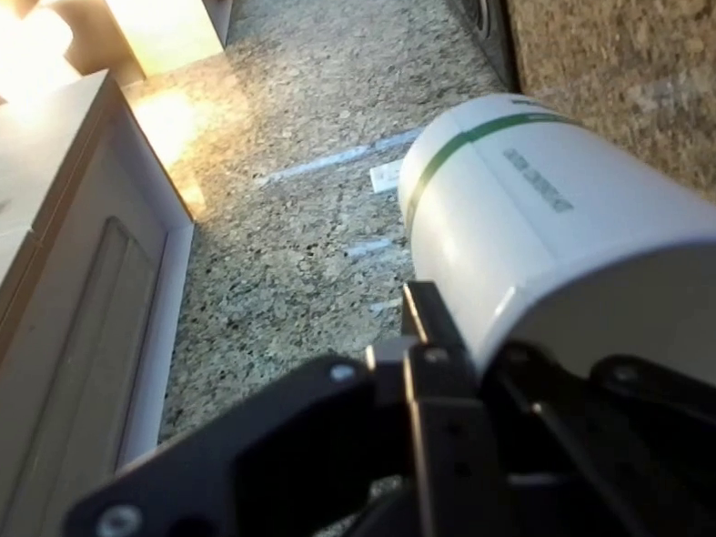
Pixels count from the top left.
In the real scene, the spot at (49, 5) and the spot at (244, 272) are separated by 1.06 meters, point to point.
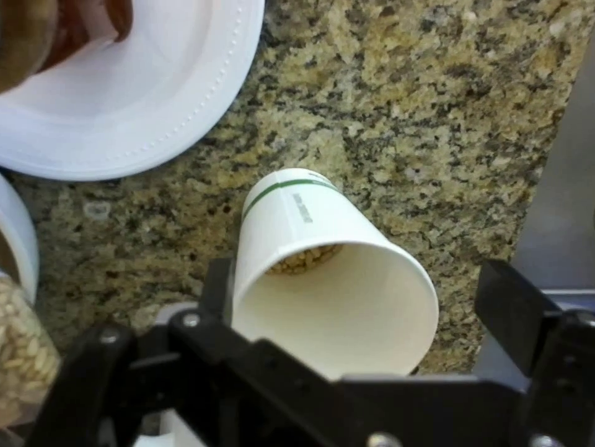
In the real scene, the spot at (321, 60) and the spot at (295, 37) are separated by 0.02 meters, point to point.
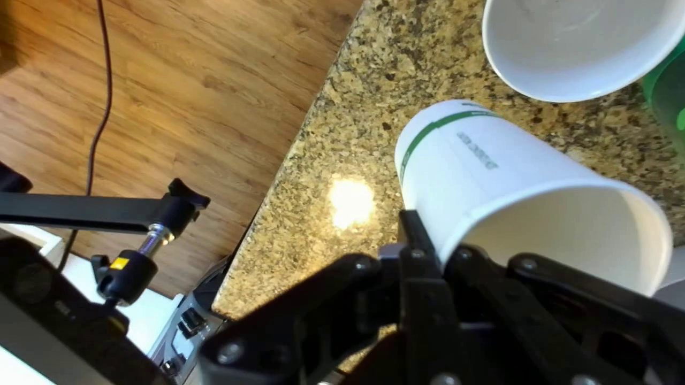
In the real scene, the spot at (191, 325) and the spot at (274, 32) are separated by 1.06 meters, point to point.
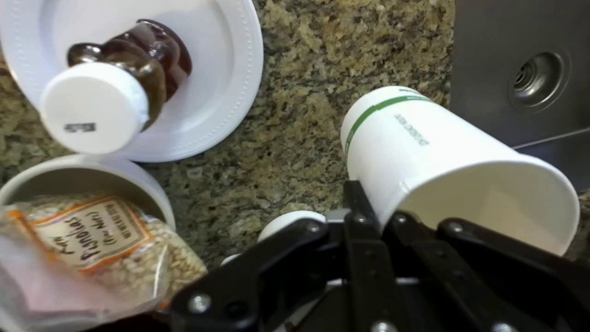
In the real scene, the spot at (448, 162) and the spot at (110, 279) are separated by 0.23 meters, point to point.
